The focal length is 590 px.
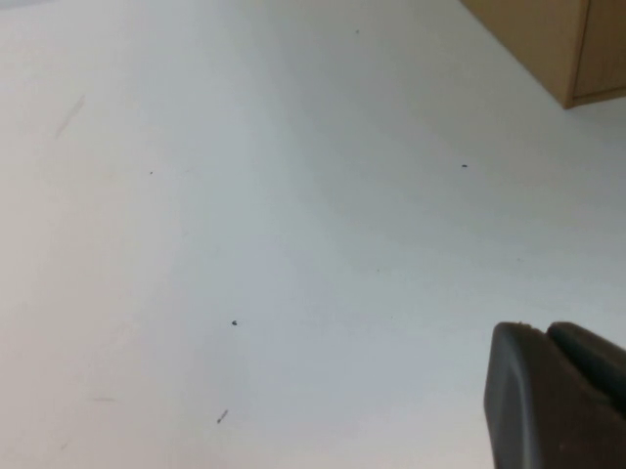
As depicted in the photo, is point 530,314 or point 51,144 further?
point 51,144

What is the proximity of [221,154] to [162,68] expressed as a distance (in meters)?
0.175

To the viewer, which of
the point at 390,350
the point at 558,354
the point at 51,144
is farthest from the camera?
the point at 51,144

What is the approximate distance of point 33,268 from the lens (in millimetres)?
369

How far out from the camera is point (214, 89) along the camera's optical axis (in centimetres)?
50.5

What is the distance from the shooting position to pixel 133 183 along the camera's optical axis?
0.420 m

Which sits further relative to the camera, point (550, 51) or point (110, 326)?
point (550, 51)

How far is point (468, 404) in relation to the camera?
9.91 inches

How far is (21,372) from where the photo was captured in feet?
1.006

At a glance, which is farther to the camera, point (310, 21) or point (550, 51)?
point (310, 21)

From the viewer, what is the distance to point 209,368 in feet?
0.945

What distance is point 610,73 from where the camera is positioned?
1.265ft

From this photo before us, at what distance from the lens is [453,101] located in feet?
1.403

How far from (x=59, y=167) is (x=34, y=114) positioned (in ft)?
0.349

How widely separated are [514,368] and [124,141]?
42.1 cm

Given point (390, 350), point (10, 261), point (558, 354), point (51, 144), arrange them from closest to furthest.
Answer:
point (558, 354) → point (390, 350) → point (10, 261) → point (51, 144)

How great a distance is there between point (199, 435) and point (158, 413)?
2.4 cm

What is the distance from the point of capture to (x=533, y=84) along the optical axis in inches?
16.79

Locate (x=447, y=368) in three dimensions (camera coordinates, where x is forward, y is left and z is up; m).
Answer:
(0.266, -0.059, -0.057)

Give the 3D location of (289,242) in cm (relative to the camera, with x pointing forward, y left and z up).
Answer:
(34.5, 1.5, -0.1)

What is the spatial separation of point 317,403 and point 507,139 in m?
0.219

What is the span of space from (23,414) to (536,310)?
24.8cm

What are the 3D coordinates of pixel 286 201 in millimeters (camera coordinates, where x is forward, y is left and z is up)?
(374, 18, 24)
